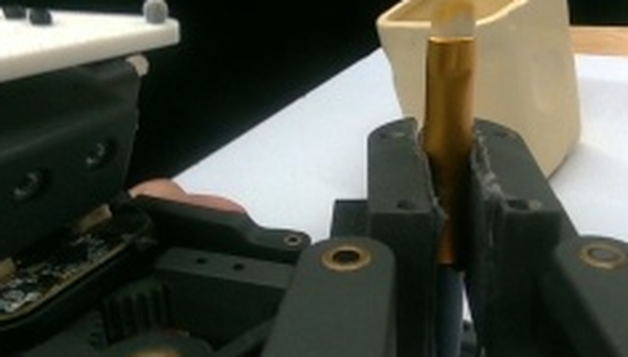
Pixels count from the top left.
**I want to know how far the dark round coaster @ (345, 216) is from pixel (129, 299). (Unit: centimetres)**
I don't see the dark round coaster anywhere in the frame.

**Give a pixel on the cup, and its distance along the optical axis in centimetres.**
(520, 54), 27.5 centimeters

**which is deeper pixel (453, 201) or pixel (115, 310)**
pixel (115, 310)

